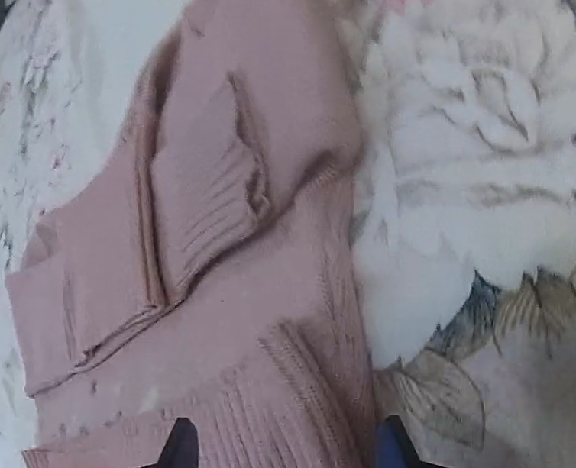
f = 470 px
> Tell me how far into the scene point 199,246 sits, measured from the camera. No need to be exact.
about 25 centimeters
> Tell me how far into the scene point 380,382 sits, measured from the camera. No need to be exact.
about 16 centimeters
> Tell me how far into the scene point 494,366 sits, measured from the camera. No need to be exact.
about 13 centimeters
